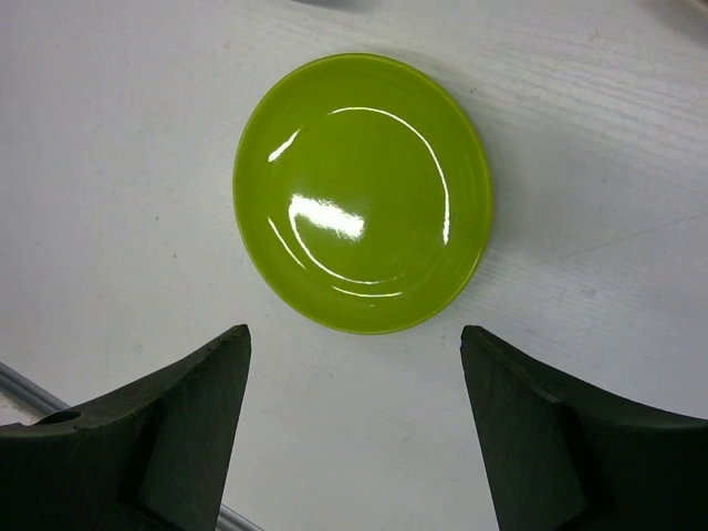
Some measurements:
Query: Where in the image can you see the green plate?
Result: (360, 188)
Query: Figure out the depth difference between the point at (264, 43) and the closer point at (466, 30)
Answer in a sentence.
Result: Along the optical axis, the point at (264, 43) lies beyond the point at (466, 30) by 1.6 in.
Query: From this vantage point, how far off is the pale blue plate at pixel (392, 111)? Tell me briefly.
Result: I can't spot any pale blue plate.
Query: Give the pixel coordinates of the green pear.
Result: I can't find the green pear in this picture.
